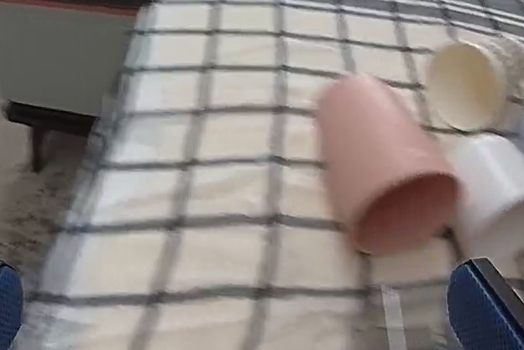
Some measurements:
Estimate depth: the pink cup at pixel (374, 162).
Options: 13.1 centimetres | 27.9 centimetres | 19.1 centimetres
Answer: 27.9 centimetres
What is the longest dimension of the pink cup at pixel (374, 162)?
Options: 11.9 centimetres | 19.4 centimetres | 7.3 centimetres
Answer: 11.9 centimetres
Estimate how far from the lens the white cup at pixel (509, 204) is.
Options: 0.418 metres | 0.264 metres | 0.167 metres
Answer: 0.264 metres
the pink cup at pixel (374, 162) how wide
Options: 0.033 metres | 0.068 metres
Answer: 0.068 metres
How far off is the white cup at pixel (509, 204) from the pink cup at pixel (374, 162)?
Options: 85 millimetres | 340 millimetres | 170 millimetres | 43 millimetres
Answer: 85 millimetres
